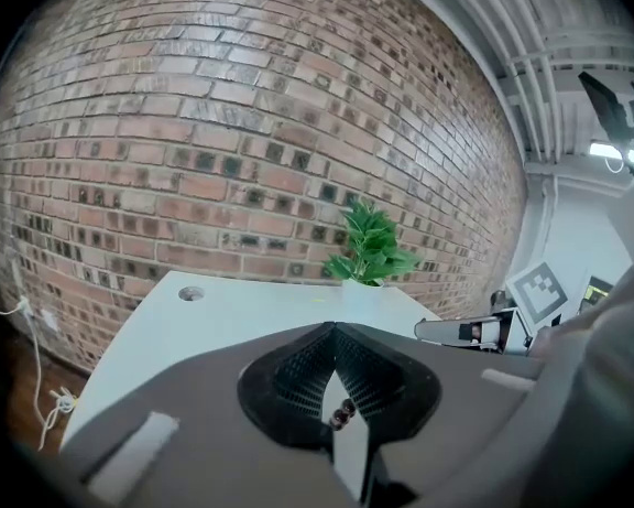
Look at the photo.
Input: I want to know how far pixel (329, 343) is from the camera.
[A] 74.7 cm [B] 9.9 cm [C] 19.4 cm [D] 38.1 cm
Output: B
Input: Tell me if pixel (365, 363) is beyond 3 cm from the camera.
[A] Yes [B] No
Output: A
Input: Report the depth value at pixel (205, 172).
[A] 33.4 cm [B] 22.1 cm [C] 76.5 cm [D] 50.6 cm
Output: A
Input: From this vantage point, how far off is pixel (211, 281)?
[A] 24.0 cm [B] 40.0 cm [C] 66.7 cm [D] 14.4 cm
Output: B
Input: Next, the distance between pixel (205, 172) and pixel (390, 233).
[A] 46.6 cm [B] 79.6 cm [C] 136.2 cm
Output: A
